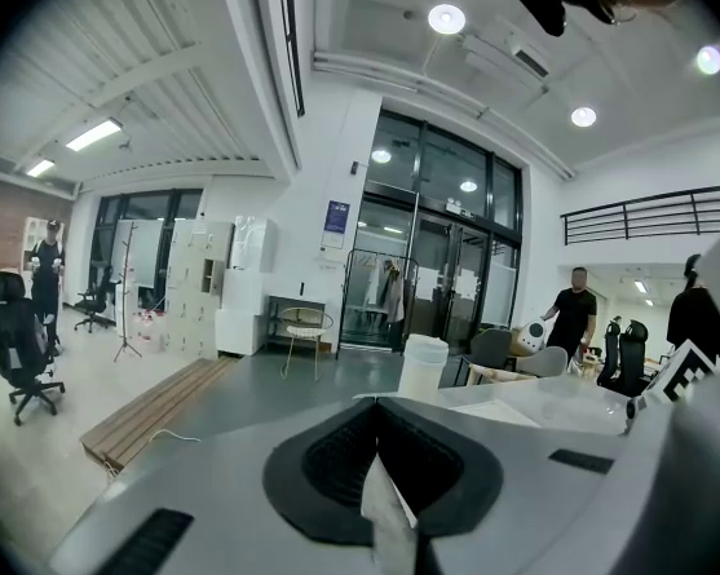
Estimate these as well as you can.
Q1. Work out how far point 322,215 is from the camera's viewpoint.
A1. 2.65 m

Q2. Please report the distance between the lens and point 350,384.
A2. 1.87 m

Q3. Straight-line distance, point 525,151 to point 350,384?
A3. 5.88 m

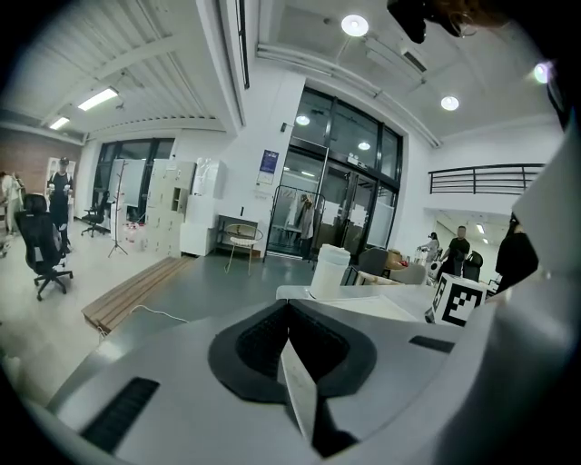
Q4. Work out how far point 254,252 is from the camera's viewpoint.
A4. 2.70 m

Q5. Please report the distance between the lens and point 213,160.
A5. 2.00 m

Q6. Straight-line distance, point 382,220 to point 271,233?
A6. 3.20 m

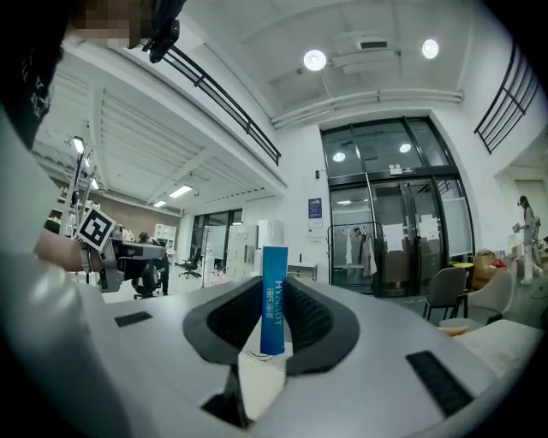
Q7. Work out how far point 294,139 is from the camera's viewpoint.
A7. 3.48 m

Q8. Please report the distance between the lens and point 365,155.
A8. 2.72 m

Q9. Straight-line distance, point 277,214 to point 294,139?
A9. 2.32 m

